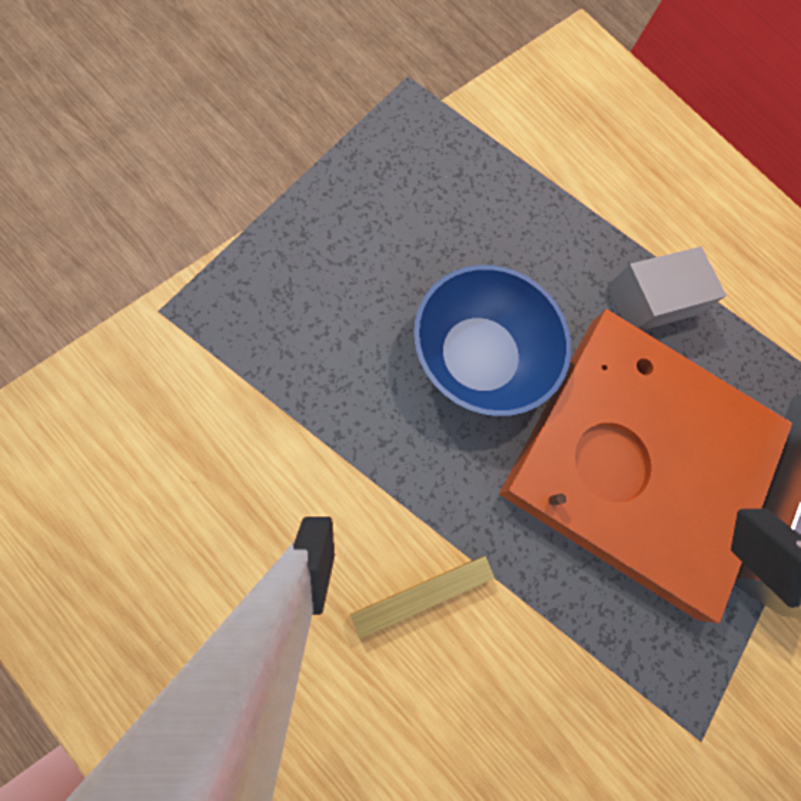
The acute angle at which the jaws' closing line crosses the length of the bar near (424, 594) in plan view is 21 degrees.
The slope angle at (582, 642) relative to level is 2 degrees.
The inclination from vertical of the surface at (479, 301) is 43 degrees.
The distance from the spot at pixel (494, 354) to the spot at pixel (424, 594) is 154 mm.
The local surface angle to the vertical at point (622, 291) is 0 degrees.
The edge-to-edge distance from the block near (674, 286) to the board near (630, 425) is 7 mm.
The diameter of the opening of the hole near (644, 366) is 12 mm.
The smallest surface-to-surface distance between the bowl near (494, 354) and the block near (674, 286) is 60 mm.
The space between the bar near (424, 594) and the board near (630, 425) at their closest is 37 mm.
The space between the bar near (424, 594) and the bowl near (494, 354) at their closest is 81 mm.
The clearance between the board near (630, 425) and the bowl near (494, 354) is 9 mm.
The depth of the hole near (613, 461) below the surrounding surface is 7 mm.
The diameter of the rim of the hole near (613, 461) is 48 mm.
